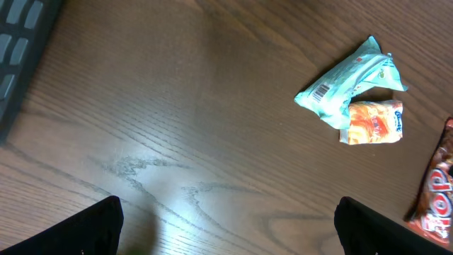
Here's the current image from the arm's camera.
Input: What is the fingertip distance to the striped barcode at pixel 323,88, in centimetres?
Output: 23.1 centimetres
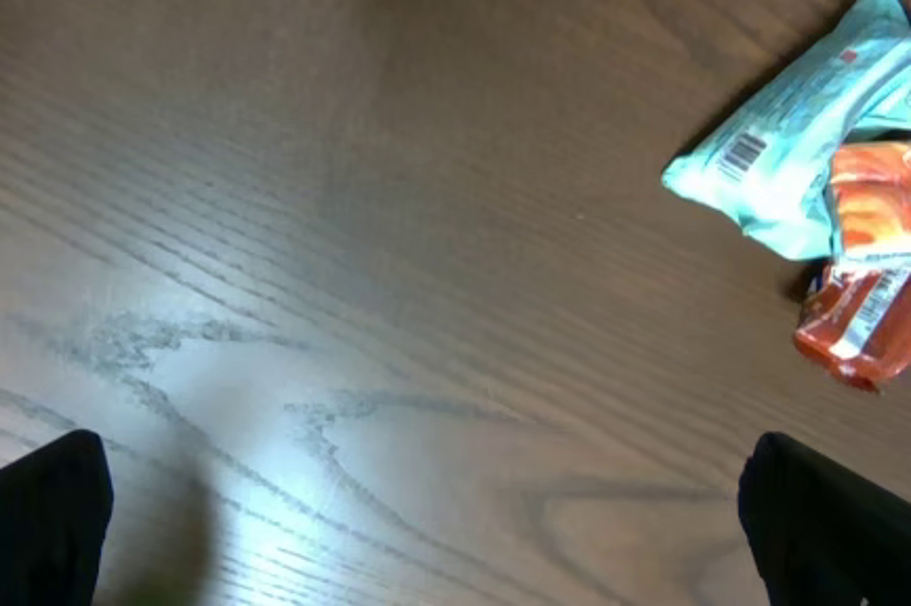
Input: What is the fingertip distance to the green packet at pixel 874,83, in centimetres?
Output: 25.9 centimetres
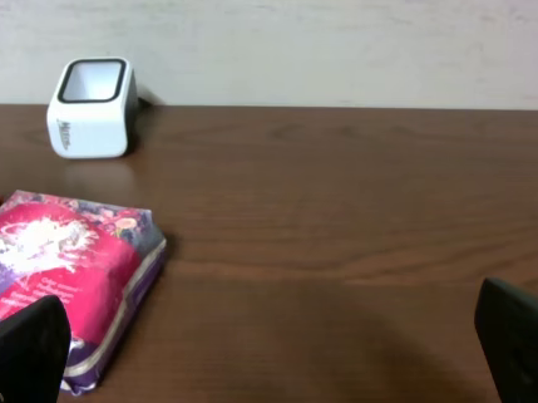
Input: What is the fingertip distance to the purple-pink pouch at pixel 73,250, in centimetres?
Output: 20.6 centimetres
